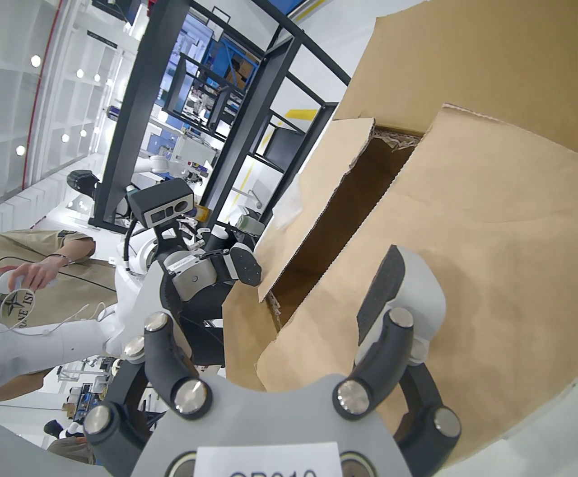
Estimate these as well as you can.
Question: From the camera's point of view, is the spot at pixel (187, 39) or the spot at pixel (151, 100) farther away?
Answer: the spot at pixel (187, 39)

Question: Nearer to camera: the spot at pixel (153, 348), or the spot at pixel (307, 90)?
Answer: the spot at pixel (153, 348)

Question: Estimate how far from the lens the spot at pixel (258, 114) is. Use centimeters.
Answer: 66.5 cm

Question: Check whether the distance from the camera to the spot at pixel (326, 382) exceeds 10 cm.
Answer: no

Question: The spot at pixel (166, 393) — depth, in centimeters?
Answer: 5.9 cm

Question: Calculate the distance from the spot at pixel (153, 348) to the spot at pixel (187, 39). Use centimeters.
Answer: 367.7 cm

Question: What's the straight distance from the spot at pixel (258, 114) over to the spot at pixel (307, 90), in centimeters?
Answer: 47.3 cm

